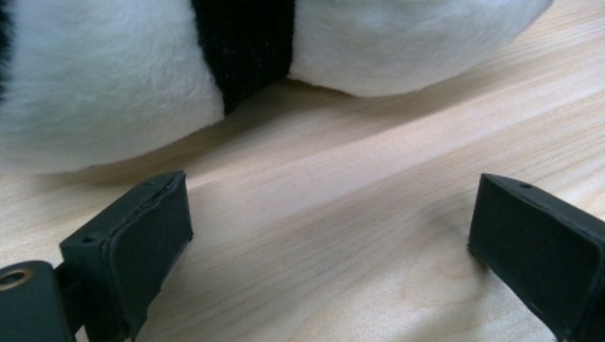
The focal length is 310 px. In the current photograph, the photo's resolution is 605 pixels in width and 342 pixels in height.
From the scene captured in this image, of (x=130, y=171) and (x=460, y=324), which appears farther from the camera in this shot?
(x=130, y=171)

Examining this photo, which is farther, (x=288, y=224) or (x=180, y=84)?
(x=288, y=224)

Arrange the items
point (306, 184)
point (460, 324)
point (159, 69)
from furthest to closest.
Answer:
point (306, 184), point (460, 324), point (159, 69)

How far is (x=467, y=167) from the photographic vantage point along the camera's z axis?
0.115 metres

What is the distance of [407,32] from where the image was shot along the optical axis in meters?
0.078

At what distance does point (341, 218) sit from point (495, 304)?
0.053 metres

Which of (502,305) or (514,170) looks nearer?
(502,305)

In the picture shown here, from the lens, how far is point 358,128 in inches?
4.89

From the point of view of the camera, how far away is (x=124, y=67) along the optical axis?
60 millimetres

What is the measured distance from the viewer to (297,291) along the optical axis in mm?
93

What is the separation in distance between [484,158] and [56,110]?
0.430 feet

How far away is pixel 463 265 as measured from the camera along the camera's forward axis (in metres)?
0.098

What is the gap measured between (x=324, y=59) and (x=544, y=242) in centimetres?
7.1

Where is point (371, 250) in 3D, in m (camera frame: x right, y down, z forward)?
(0.022, 0.025, 0.100)

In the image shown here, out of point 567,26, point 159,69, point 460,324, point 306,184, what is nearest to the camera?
point 159,69

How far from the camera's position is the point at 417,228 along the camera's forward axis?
0.104 meters

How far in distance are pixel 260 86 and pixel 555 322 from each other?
0.095 m

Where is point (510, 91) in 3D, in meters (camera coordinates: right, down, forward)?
(0.091, -0.035, 0.135)

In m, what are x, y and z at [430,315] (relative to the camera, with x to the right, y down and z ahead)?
(0.037, 0.042, 0.090)

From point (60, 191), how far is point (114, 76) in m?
0.074

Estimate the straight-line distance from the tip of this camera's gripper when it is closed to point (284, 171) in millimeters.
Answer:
18

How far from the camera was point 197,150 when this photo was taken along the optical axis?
119 mm

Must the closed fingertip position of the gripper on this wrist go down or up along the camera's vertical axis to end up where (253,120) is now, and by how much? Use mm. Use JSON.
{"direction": "up", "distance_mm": 28}

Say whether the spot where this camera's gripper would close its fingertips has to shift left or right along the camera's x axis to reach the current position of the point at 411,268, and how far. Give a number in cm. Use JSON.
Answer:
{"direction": "right", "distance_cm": 2.5}

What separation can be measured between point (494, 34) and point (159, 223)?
4.00 inches

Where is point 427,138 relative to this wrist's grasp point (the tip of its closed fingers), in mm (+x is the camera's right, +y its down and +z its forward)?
(39, -20, 8)

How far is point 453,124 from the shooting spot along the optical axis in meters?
0.126
